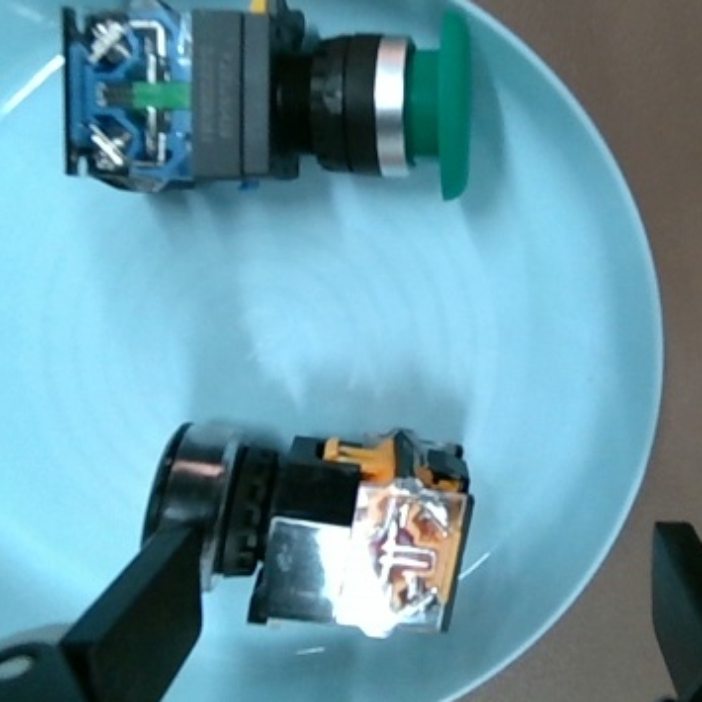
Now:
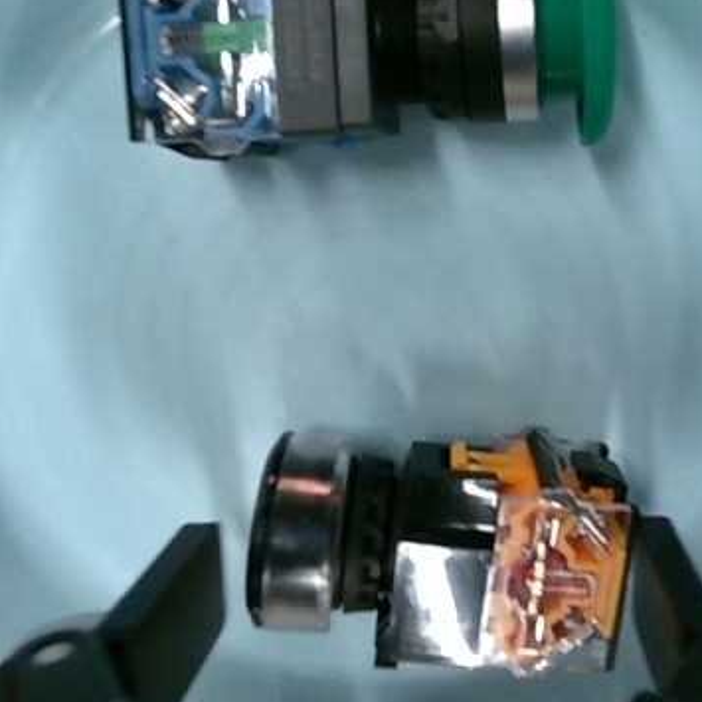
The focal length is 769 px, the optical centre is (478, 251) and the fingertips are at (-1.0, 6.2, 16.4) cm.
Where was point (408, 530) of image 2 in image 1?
[281, 508]
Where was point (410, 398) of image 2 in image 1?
[297, 399]
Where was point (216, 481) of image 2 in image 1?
[123, 464]
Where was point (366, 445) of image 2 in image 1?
[255, 437]
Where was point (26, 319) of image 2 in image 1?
out of view
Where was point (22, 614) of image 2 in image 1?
out of view
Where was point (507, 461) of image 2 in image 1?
[372, 455]
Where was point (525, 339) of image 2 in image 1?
[397, 354]
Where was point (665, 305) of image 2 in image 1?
[516, 331]
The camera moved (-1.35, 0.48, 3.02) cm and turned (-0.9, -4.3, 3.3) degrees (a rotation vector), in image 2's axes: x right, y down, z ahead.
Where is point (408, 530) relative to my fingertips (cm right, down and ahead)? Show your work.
In image 1: (281, 508)
Lens distortion: small
Corrected for the turn = (281, 508) rotated by (0.9, 4.3, -3.3) degrees = (357, 500)
Disparity in x = 357 - 408 = -51 px
Pixels from centre = 357 - 478 = -121 px
Depth = (focal length * move right - pixels from centre * move ahead) / disparity = (769 * (-1.35) - (-121) * 3.02) / (-51) = (-1038.15 - (-365.42)) / (-51) = -672.73 / (-51) = 13.2 cm
Right of the camera = (x - centre x) * depth / focal length = (408 - 478) * 13.2 / 769 = -1.2 cm
Down from the camera = (y - centre y) * depth / focal length = (530 - 251) * 13.2 / 769 = 4.8 cm
From the fingertips = (right, down, depth) - fingertips = (-1.2, 4.8, 13.2) - (-1.0, 6.2, 16.4) = (-0.2, -1.4, -3.2) cm
Would the fingertips close on that exact spot? maybe
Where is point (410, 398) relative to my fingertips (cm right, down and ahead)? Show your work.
In image 1: (297, 399)
Lens distortion: small
Corrected for the turn = (297, 399) rotated by (0.9, 4.3, -3.3) degrees = (366, 393)
Disparity in x = 366 - 410 = -44 px
Pixels from centre = 366 - 478 = -112 px
Depth = (focal length * move right - pixels from centre * move ahead) / disparity = (769 * (-1.35) - (-112) * 3.02) / (-44) = (-1038.15 - (-338.24)) / (-44) = -699.91 / (-44) = 15.9 cm
Right of the camera = (x - centre x) * depth / focal length = (410 - 478) * 15.9 / 769 = -1.4 cm
Down from the camera = (y - centre y) * depth / focal length = (398 - 251) * 15.9 / 769 = 3.0 cm
From the fingertips = (right, down, depth) - fingertips = (-1.4, 3.0, 15.9) - (-1.0, 6.2, 16.4) = (-0.4, -3.2, -0.5) cm
Would the fingertips close on that exact spot? no
